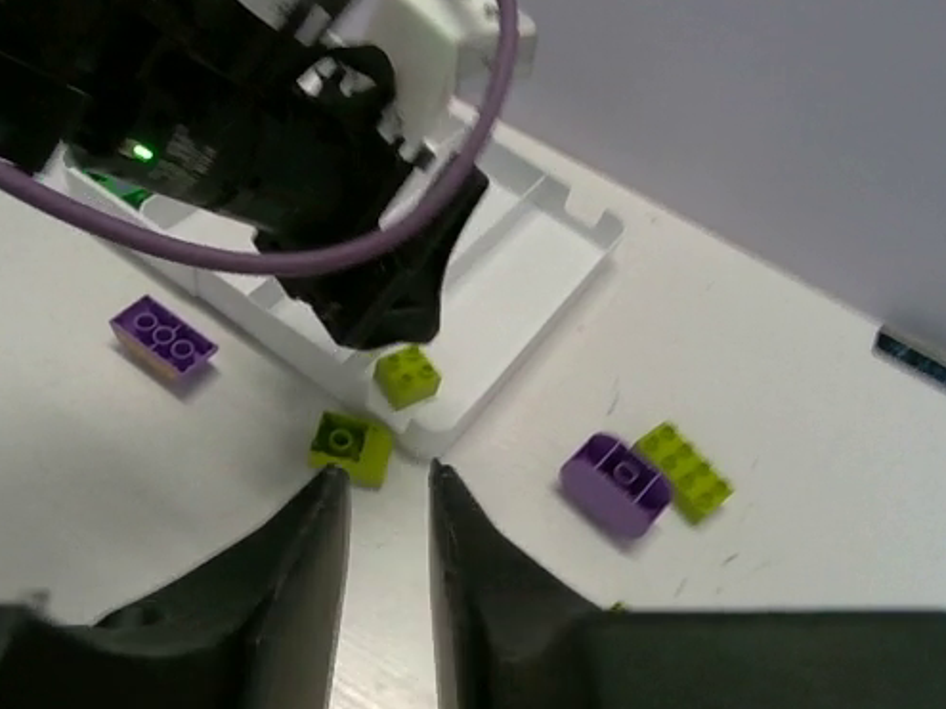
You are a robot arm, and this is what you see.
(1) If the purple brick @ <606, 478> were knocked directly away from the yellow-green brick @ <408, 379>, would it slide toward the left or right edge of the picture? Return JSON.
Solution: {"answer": "right"}
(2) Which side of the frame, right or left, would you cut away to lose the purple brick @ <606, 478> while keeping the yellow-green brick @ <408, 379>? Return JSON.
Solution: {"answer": "right"}
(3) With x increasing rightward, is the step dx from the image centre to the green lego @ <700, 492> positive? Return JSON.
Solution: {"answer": "yes"}
